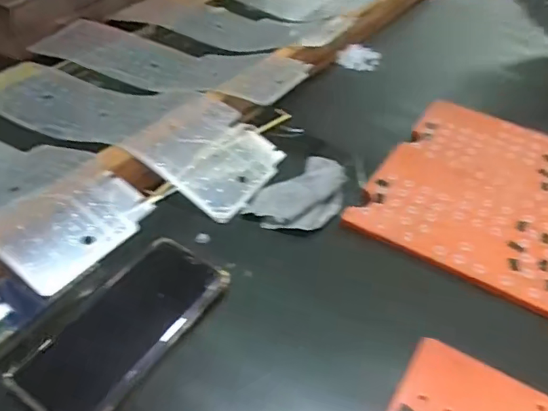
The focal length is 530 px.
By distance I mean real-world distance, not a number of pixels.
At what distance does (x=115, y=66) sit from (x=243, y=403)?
0.46 meters

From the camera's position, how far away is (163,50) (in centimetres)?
73.3

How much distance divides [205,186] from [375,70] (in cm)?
36.3

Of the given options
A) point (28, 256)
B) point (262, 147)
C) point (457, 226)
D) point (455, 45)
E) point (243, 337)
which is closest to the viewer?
point (28, 256)

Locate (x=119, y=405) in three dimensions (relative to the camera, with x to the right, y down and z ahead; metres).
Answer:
(-0.108, 0.139, 0.366)

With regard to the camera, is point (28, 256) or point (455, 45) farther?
point (455, 45)

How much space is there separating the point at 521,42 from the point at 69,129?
697mm

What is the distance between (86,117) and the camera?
1.993 ft

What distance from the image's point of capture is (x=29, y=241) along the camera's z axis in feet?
1.38

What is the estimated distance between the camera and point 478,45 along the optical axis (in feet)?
2.73

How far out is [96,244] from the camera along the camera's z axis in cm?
44.6

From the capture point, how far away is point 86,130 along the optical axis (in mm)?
576

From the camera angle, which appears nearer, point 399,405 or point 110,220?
point 399,405

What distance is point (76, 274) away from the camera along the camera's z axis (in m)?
0.42

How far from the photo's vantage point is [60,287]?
0.41 metres

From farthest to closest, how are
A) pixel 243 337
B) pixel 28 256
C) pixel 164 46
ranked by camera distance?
pixel 164 46, pixel 243 337, pixel 28 256

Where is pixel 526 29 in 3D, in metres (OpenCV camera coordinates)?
(0.420, -0.292, 0.875)

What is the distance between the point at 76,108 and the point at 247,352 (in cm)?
36.4

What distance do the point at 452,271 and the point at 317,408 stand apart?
0.18 m

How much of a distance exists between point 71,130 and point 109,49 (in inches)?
7.71

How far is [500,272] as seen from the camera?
1.530 ft

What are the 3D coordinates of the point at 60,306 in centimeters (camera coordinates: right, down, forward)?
(-16.6, 7.9, 41.0)
